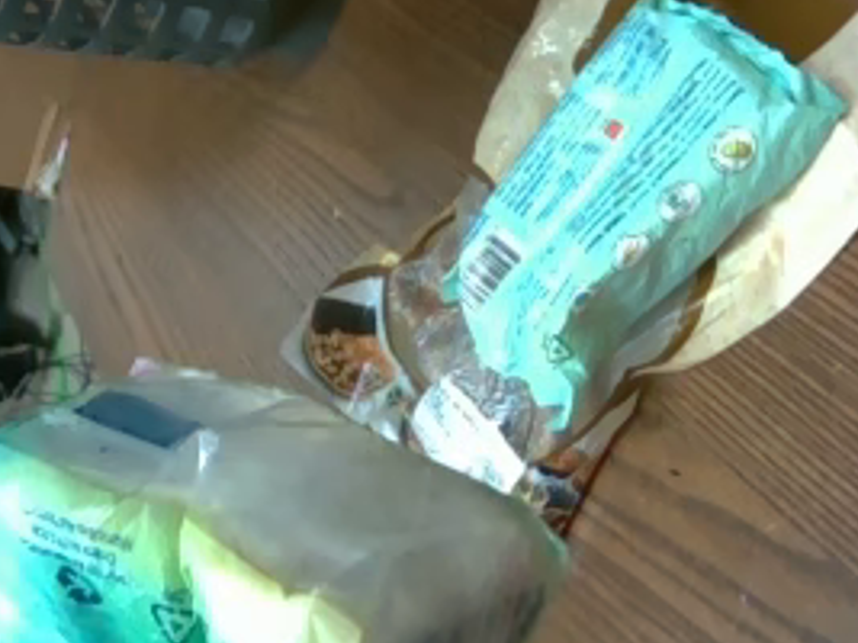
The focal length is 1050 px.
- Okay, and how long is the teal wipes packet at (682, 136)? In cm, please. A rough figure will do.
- It's 12 centimetres long.
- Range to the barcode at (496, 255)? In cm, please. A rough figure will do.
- About 33 centimetres from the camera.
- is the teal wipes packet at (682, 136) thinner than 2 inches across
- no
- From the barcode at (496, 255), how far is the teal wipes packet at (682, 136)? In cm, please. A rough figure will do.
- Around 7 centimetres, point to point.
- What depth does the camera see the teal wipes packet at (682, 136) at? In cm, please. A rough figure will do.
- 29 centimetres, roughly.
